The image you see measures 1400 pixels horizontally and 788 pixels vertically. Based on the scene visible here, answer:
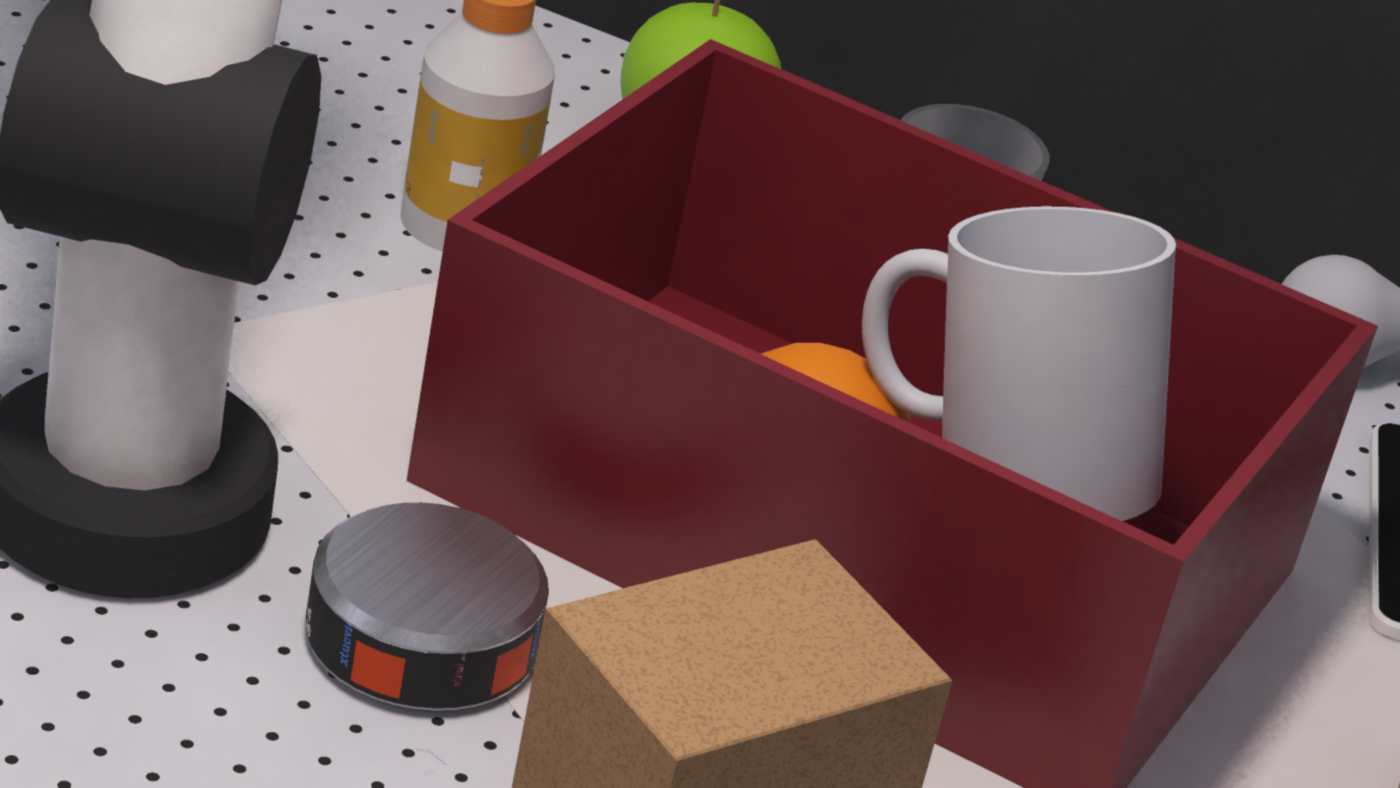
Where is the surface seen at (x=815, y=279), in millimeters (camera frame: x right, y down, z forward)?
(48, -48, 1395)

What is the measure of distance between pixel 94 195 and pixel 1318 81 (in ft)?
2.738

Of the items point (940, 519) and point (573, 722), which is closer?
point (573, 722)

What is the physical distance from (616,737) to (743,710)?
0.042 m

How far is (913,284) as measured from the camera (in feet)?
4.500

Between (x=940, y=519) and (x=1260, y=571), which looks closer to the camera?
(x=940, y=519)

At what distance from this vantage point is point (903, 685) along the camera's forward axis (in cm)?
108.9

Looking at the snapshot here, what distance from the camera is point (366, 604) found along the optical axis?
1.166m

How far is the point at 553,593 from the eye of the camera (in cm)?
124.8

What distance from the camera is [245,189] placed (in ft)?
3.645

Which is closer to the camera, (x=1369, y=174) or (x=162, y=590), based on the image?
(x=162, y=590)

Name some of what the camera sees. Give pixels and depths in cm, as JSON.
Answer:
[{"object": "bottle", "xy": [475, 112], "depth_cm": 139.3}, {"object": "mug", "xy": [1047, 348], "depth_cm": 118.0}]

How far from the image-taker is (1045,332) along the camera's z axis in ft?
3.866

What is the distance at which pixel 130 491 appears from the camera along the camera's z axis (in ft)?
3.926

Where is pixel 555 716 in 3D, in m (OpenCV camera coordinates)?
(-0.048, 0.106, 1.098)

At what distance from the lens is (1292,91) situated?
5.794 ft

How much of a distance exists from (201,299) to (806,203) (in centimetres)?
31.3

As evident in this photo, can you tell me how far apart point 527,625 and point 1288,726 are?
11.78 inches
